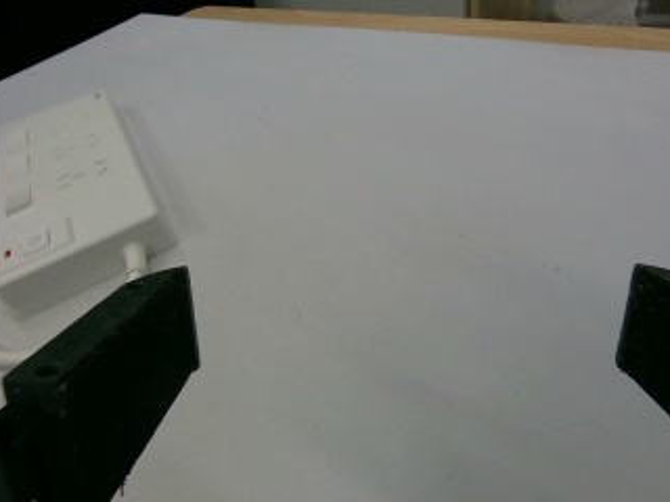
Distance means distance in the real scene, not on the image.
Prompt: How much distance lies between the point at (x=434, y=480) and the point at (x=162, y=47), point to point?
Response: Approx. 53.1 centimetres

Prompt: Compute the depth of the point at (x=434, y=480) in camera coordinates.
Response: Approx. 14.7 centimetres

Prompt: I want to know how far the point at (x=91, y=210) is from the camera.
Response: Approx. 26.1 centimetres

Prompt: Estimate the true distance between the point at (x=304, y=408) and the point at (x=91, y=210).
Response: Approx. 17.2 centimetres

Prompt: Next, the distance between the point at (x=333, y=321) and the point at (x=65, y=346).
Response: Approx. 13.9 centimetres

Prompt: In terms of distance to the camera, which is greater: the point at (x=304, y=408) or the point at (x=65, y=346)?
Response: The point at (x=304, y=408)

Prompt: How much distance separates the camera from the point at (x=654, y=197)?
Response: Approx. 21.3 centimetres

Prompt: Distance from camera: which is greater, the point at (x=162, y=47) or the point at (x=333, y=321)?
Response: The point at (x=162, y=47)

